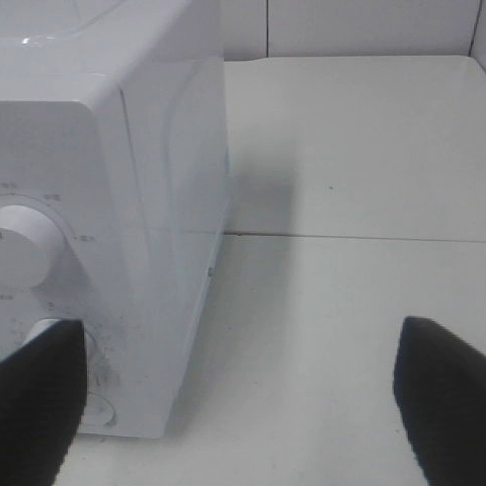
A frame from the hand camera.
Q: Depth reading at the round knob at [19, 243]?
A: Roughly 23.0 centimeters.
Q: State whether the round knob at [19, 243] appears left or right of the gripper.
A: Left.
